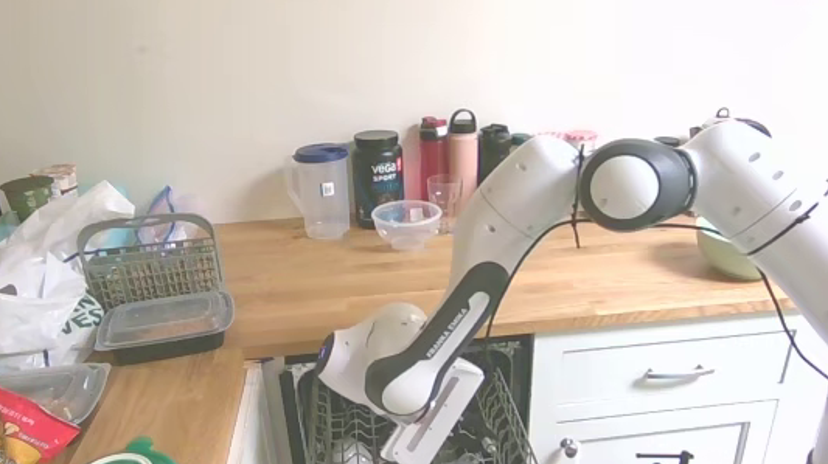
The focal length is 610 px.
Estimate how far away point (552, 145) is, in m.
0.74
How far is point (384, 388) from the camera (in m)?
0.81
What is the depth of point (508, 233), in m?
0.76
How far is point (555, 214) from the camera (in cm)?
75.0
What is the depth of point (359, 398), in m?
0.92
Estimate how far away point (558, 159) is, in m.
0.73
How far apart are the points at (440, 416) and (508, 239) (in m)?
0.36
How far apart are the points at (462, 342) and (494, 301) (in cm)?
6.8
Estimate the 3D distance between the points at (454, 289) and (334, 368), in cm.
23.8
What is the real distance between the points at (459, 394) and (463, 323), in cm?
25.5
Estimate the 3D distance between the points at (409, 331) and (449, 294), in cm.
11.4
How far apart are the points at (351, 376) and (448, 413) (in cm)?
19.0
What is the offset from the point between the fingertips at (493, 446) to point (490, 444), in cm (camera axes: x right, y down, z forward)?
-0.8, -0.8, -1.5
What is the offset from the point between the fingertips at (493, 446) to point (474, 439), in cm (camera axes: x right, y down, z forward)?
-3.6, -1.9, -2.5
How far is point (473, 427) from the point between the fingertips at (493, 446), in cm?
6.4
